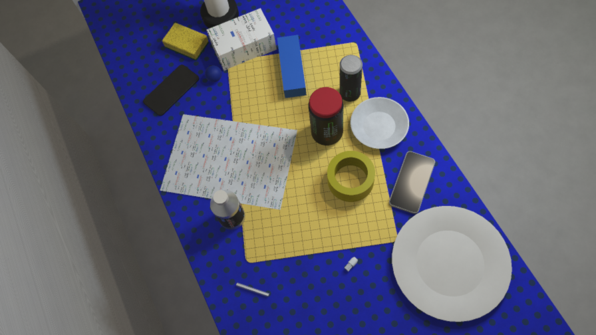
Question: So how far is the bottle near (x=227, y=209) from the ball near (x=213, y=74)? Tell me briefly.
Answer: About 1.3 feet.

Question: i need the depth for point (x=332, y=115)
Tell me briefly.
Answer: Around 3.9 feet.

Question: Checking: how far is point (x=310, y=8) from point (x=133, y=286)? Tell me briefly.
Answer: Looks like 3.3 feet.

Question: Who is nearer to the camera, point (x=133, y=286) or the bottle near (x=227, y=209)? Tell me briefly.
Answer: Going with the bottle near (x=227, y=209).

